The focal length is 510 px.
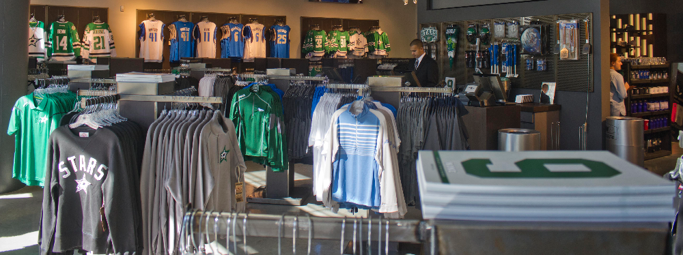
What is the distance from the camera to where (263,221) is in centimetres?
103

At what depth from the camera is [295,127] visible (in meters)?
4.56

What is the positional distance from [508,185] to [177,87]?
20.6 feet

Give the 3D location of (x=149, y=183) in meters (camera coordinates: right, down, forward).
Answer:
(-0.96, 0.28, 2.55)

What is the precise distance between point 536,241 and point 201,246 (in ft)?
2.63

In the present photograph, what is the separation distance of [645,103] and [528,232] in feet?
27.1

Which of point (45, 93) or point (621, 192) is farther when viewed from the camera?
point (45, 93)

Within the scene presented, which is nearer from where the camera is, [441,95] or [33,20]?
[441,95]

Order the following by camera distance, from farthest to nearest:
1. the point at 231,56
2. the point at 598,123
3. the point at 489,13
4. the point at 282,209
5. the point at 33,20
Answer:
the point at 231,56, the point at 33,20, the point at 489,13, the point at 598,123, the point at 282,209

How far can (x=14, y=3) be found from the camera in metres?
5.29

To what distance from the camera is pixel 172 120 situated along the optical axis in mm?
2611

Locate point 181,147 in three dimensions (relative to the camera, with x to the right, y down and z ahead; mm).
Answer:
(-779, 98, 2479)

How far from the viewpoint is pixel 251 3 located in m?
11.6

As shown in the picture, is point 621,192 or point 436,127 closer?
point 621,192

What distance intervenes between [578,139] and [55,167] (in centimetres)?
602

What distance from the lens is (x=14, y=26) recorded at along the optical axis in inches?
211

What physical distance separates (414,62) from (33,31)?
7159mm

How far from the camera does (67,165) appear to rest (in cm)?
241

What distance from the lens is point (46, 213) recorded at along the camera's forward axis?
2.47 m

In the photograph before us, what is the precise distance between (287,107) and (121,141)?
2.24m

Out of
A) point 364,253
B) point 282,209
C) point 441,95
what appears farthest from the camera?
point 282,209

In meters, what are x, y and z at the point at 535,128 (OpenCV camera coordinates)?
(2.36, 0.01, 6.20)

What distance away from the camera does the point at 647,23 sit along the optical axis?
838 cm
